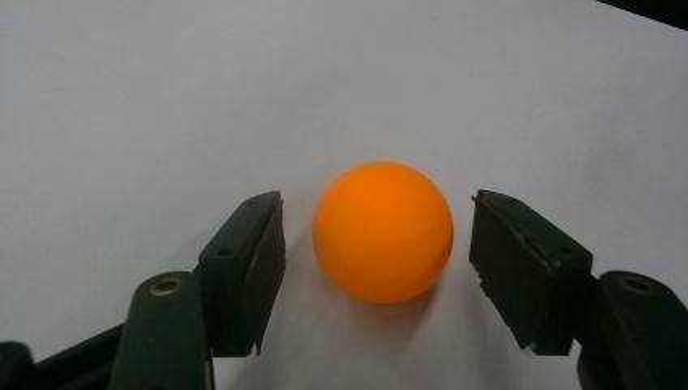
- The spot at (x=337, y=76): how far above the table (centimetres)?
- approx. 0.0 centimetres
